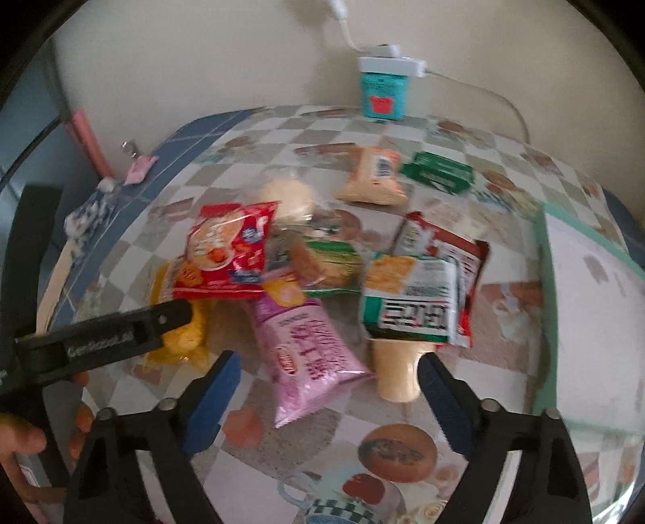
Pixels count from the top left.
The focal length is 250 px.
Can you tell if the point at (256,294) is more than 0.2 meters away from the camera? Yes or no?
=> no
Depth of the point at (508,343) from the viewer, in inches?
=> The depth is 6.0 inches.
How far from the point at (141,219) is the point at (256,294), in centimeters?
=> My estimate is 30.3 centimeters.
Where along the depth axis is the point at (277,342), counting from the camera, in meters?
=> It's roughly 0.139 meters from the lens.
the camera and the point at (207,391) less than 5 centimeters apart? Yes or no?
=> no
